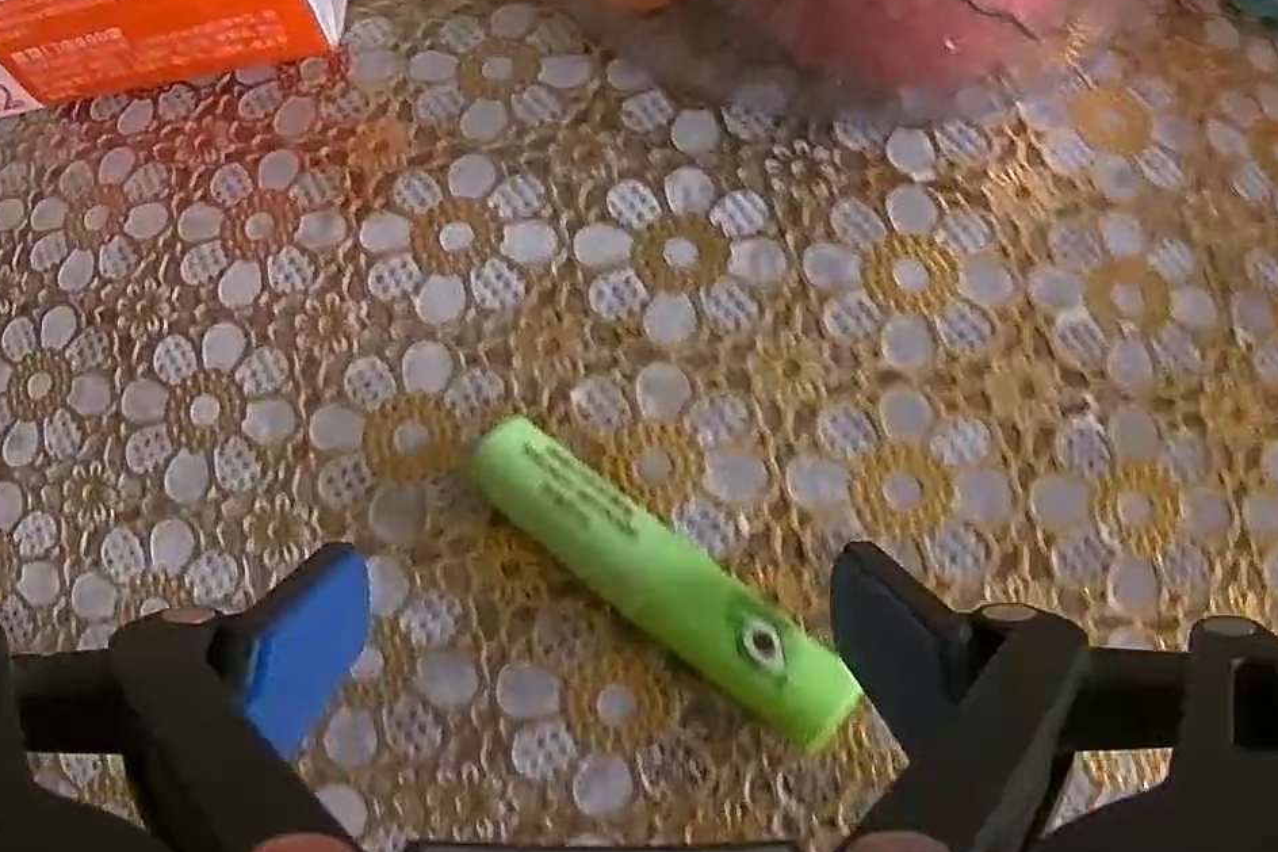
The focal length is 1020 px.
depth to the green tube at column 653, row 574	7 inches
